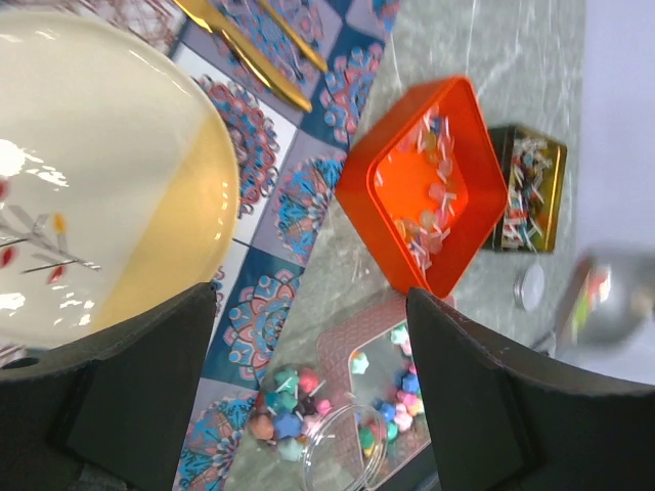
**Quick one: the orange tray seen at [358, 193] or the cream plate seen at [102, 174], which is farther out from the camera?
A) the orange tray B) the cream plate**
A

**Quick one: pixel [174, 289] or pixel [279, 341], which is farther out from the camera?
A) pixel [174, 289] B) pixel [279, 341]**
B

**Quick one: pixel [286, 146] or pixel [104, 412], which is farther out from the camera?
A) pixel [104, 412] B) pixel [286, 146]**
B

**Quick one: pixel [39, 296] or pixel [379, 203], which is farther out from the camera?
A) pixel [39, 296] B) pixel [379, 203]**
B

